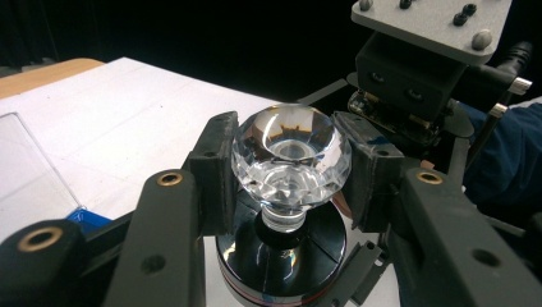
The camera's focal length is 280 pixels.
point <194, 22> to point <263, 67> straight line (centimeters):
29.7
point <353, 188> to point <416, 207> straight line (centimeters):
2.7
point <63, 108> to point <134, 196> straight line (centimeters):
20.3
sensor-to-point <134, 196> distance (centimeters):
26.4
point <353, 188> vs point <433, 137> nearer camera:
point <353, 188>
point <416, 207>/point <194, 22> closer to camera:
point <416, 207>
